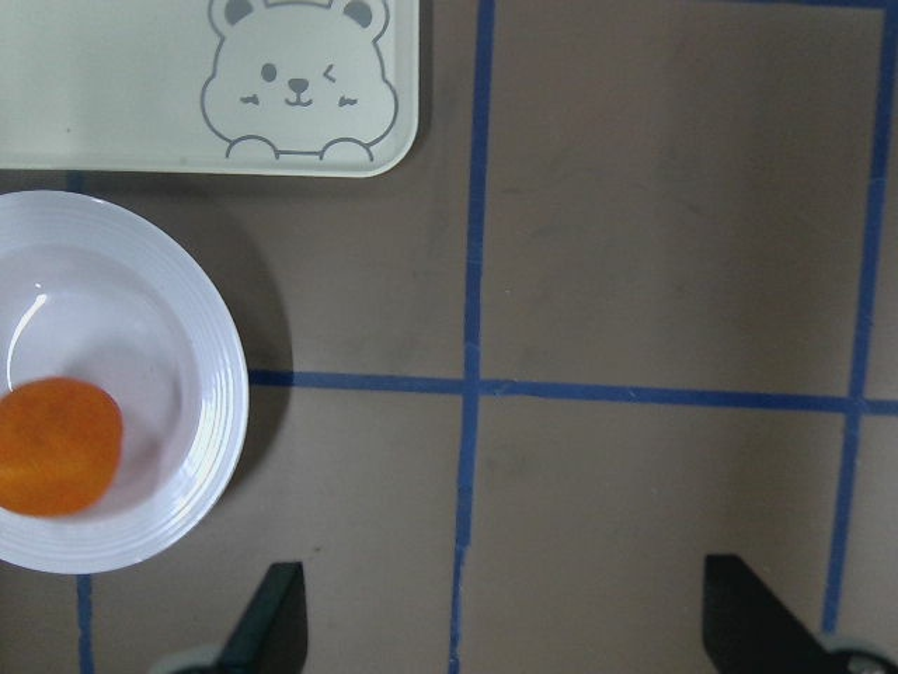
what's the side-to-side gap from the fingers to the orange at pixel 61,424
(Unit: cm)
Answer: 22.9 cm left, roughly.
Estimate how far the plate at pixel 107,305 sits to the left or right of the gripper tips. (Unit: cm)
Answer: Maybe 22.3 cm left.
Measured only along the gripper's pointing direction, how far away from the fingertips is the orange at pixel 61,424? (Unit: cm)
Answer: About 19.9 cm.
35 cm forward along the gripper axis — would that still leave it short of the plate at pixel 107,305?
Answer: no
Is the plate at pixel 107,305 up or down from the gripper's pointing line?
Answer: Shift up.
